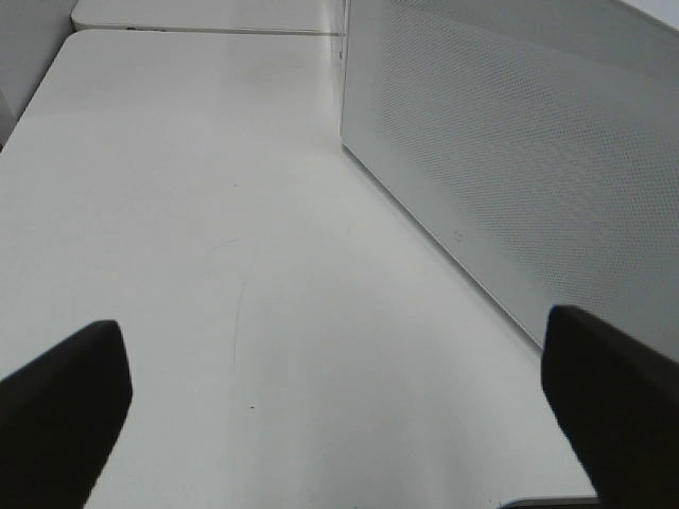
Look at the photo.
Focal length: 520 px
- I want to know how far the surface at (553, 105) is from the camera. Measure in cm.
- I'd estimate 30.7 centimeters.
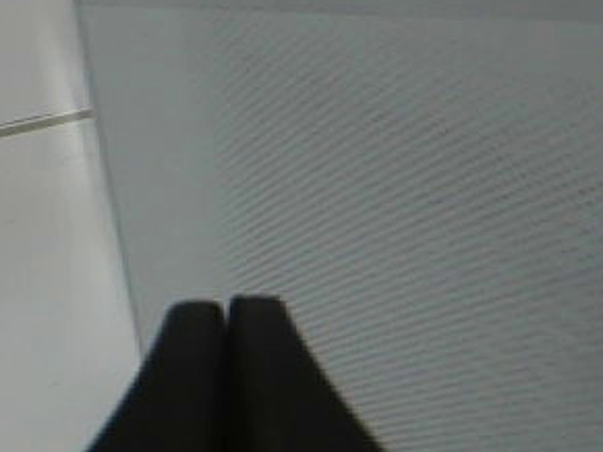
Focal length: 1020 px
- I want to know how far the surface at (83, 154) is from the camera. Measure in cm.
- I'd estimate 53.8 centimeters.
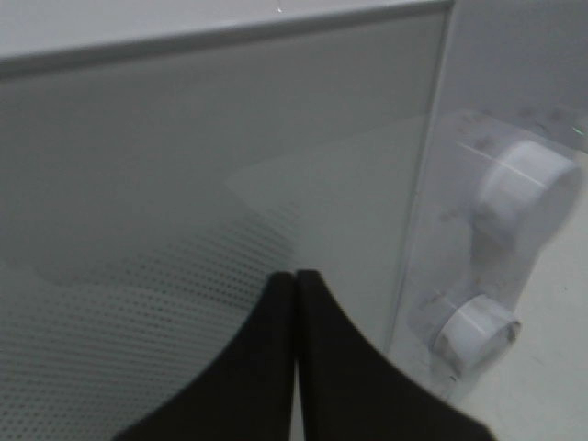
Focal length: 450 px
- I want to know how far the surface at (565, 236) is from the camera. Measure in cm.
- I'd estimate 43.5 centimeters.
